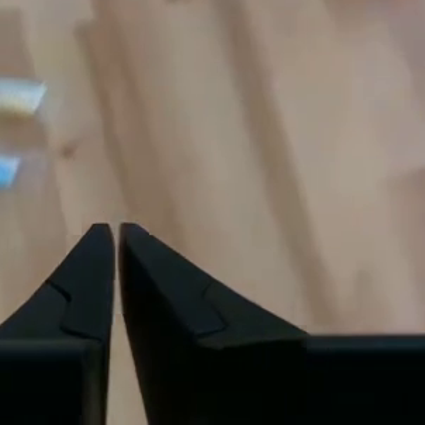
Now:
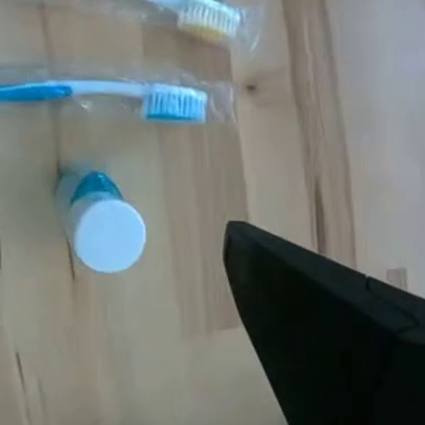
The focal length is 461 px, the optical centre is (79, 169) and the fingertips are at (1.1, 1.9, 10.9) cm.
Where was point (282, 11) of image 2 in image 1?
[89, 83]
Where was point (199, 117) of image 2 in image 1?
[6, 182]
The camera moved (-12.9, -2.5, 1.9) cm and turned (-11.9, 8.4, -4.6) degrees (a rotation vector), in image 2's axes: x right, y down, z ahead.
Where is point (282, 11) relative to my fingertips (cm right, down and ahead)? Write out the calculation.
In image 1: (89, 83)
Lens distortion: small
With the camera's turn undone = (89, 83) rotated by (11.9, -8.4, 4.6) degrees = (31, -24)
Disparity in x = 31 - 282 = -251 px
Pixels from centre = 31 - 79 = -48 px
Depth = (focal length * move right - pixels from centre * move ahead) / disparity = (461 * (-12.9) - (-48) * 1.9) / (-251) = (-5946.9 - (-91.2)) / (-251) = -5855.7 / (-251) = 23.3 cm
Right of the camera = (x - centre x) * depth / focal length = (282 - 79) * 23.3 / 461 = 10.3 cm
Down from the camera = (y - centre y) * depth / focal length = (11 - 169) * 23.3 / 461 = -8.0 cm
From the fingertips = (right, down, depth) - fingertips = (10.3, -8.0, 23.3) - (1.1, 1.9, 10.9) = (9.2, -9.9, 12.4) cm
Between the fingers? no
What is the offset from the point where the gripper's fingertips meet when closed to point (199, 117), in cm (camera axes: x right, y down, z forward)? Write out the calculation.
In image 1: (6, 182)
Lens distortion: small
With the camera's turn undone = (6, 182) rotated by (11.9, -8.4, 4.6) degrees = (-64, 75)
Disparity in x = -64 - 199 = -263 px
Pixels from centre = -64 - 79 = -143 px
Depth = (focal length * move right - pixels from centre * move ahead) / disparity = (461 * (-12.9) - (-143) * 1.9) / (-263) = (-5946.9 - (-271.7)) / (-263) = -5675.2 / (-263) = 21.6 cm
Right of the camera = (x - centre x) * depth / focal length = (199 - 79) * 21.6 / 461 = 5.6 cm
Down from the camera = (y - centre y) * depth / focal length = (117 - 169) * 21.6 / 461 = -2.4 cm
From the fingertips = (right, down, depth) - fingertips = (5.6, -2.4, 21.6) - (1.1, 1.9, 10.9) = (4.5, -4.3, 10.7) cm
Between the fingers? no
